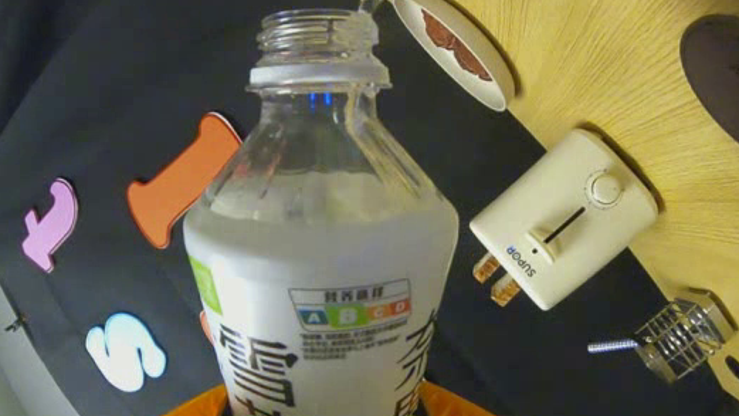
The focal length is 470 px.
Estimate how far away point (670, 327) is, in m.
0.418
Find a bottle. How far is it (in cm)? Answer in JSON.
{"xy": [318, 223], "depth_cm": 7.9}
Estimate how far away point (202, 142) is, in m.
0.853
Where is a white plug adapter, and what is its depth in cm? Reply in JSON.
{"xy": [576, 209], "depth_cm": 38.6}
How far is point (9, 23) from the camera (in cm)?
108.8
